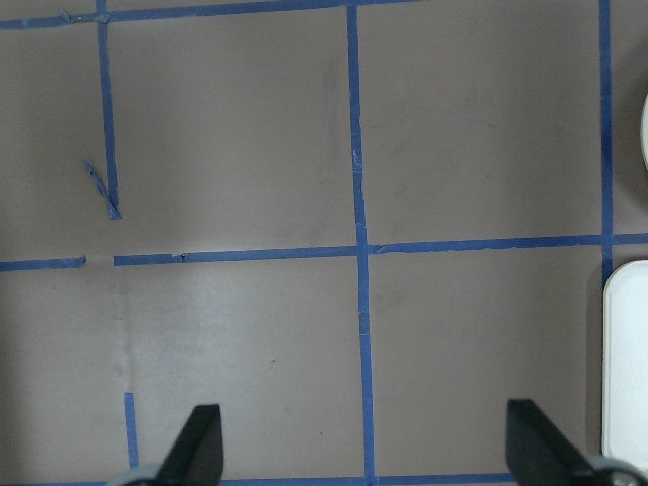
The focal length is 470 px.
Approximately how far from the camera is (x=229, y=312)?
47.6 cm

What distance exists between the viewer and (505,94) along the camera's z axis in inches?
17.70

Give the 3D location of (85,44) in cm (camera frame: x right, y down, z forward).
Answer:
(-23.6, -19.6, 46.1)

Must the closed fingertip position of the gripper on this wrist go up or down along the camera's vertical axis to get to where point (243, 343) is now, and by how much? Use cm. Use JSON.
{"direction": "down", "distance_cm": 4.5}

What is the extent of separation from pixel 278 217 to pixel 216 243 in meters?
0.068

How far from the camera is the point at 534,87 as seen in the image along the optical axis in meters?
0.448

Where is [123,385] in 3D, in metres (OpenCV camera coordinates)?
(-0.210, 0.147, 0.486)

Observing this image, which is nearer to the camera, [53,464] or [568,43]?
[568,43]

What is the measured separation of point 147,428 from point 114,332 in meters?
0.106

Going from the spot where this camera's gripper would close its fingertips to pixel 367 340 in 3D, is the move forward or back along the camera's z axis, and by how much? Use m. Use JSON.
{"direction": "forward", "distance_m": 0.314}

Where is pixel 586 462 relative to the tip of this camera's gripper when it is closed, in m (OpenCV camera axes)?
(0.051, -0.005, -0.047)

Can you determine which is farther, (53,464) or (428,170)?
(53,464)

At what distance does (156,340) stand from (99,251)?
0.350ft

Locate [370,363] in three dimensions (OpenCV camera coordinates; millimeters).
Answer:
(44, 122, 476)

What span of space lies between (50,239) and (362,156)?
326 millimetres

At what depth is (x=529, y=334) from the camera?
46.7 cm

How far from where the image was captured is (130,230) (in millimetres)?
472

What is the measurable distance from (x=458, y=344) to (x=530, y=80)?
0.265 m

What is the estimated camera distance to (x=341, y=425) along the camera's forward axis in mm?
482

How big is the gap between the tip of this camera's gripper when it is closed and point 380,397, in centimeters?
33.6

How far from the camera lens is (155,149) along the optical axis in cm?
46.6

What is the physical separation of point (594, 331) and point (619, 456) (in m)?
0.130

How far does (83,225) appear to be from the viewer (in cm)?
47.4

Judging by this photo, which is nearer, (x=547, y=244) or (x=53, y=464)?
(x=547, y=244)

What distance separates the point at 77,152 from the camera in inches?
18.46
